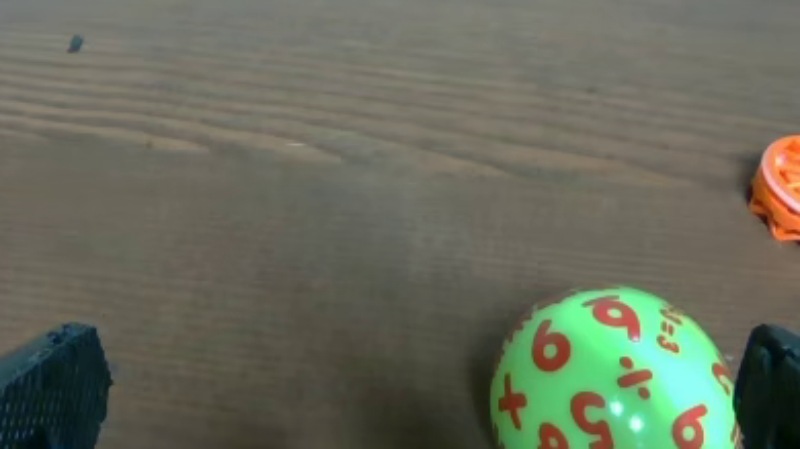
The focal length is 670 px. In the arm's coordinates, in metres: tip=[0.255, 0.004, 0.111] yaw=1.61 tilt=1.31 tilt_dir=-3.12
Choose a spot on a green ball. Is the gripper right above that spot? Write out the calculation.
Green ball: at (614, 382)
Going straight down, the gripper lands: below the image
Gap right in the image ≈ 0.053 m
Gap up in the image ≈ 0.029 m
Image right, in the arm's axes = (cos(yaw), sin(yaw)) = (cos(1.61), sin(1.61)) = (-0.039, 0.999)
Image up, in the arm's axes = (-sin(yaw), cos(yaw)) = (-0.999, -0.039)
Move = gap right × image right + gap up × image up = 0.053 × (-0.039, 0.999) + 0.029 × (-0.999, -0.039) = (-0.031, 0.052) m
Target = tip + move = (0.255, 0.004) + (-0.031, 0.052) = (0.224, 0.056) m
Length of the move = √((-0.031)² + 0.052²) = 0.061 m
Lined up (within 0.02 m)? 0.061 ≥ 0.02, so no
